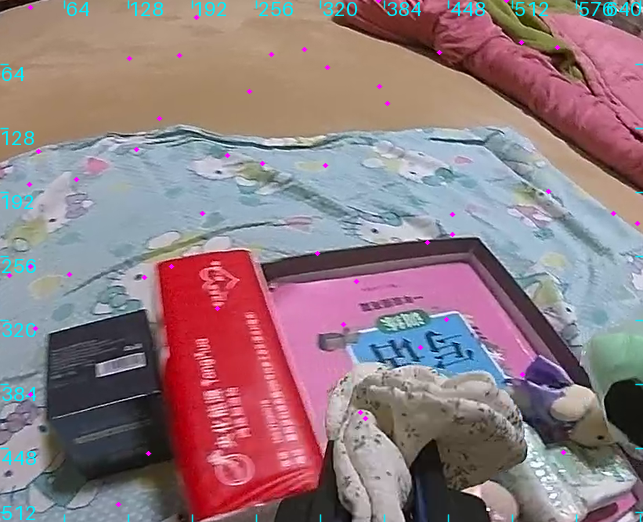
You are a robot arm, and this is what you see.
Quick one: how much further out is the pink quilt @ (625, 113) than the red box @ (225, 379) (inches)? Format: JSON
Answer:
{"answer_in": 20.7}
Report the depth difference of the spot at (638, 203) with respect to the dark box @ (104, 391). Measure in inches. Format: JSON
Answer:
{"answer_in": 16.3}
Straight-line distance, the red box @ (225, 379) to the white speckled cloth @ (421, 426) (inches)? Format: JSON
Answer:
{"answer_in": 6.4}
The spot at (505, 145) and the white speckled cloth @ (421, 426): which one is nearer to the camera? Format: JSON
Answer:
{"answer": "white speckled cloth @ (421, 426)"}
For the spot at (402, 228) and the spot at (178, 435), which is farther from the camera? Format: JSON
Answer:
{"answer": "spot at (402, 228)"}
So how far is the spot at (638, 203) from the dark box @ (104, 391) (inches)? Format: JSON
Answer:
{"answer_in": 30.9}
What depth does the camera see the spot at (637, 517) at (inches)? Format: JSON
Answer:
{"answer_in": 9.9}
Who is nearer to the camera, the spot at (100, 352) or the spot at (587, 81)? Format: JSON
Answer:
{"answer": "spot at (100, 352)"}
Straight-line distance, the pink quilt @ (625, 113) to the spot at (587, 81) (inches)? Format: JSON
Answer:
{"answer_in": 7.1}
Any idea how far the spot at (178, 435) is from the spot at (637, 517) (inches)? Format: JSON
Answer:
{"answer_in": 12.3}
